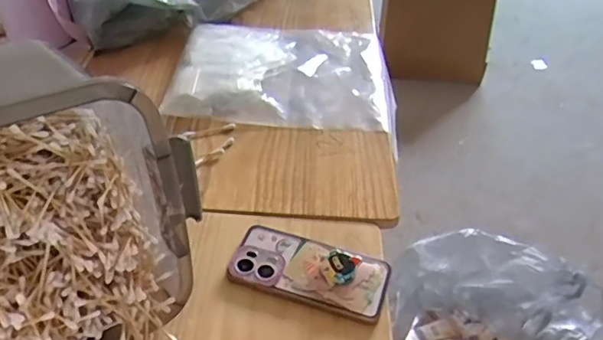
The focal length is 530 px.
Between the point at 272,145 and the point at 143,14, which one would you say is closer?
the point at 272,145

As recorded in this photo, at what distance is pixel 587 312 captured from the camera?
3.160 ft

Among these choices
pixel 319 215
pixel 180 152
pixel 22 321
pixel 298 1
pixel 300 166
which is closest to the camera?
pixel 22 321

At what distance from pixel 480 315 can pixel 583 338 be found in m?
0.17

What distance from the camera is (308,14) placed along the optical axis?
42.32 inches

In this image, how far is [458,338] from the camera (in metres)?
0.94

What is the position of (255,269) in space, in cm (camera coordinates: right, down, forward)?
(-4.8, 10.5, 56.0)

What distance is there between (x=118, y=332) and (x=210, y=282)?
4.20 inches

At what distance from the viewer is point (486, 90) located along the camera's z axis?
6.595 feet

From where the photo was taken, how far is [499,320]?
96.7 centimetres

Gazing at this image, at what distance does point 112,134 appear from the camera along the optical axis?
1.704 ft

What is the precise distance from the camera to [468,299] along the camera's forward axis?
97.5cm

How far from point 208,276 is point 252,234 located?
0.07 meters

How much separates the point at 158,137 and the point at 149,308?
0.18 metres

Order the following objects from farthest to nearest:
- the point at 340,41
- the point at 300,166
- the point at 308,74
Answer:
the point at 340,41
the point at 308,74
the point at 300,166

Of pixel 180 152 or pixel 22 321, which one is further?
pixel 180 152

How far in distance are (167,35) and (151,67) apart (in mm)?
144

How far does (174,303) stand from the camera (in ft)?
1.64

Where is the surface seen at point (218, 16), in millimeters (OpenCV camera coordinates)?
(-151, -280, 974)

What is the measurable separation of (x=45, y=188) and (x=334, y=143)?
400mm

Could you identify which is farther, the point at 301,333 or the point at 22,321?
the point at 301,333

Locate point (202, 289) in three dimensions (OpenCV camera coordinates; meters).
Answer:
(-0.102, 0.123, 0.551)

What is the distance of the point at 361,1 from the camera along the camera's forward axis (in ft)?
3.58
